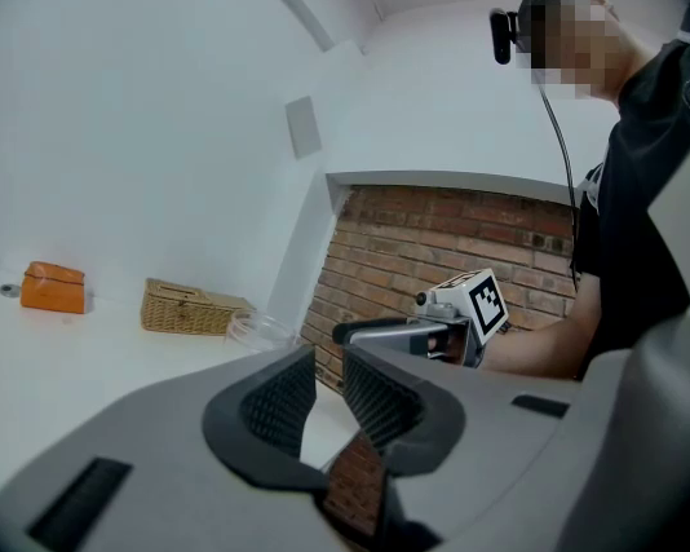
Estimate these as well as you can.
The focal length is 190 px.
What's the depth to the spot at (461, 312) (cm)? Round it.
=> It's 19 cm away.
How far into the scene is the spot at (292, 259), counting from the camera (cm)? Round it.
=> The spot at (292, 259) sits about 68 cm away.
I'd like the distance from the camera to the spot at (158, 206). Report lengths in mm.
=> 378 mm or so.
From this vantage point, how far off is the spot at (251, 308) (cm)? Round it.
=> The depth is 58 cm.
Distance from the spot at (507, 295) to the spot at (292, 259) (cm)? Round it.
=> Roughly 69 cm.
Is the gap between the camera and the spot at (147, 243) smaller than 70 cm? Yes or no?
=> Yes.
